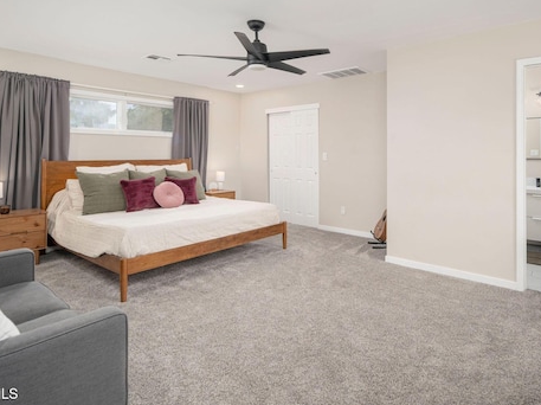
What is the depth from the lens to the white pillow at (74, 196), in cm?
393.2
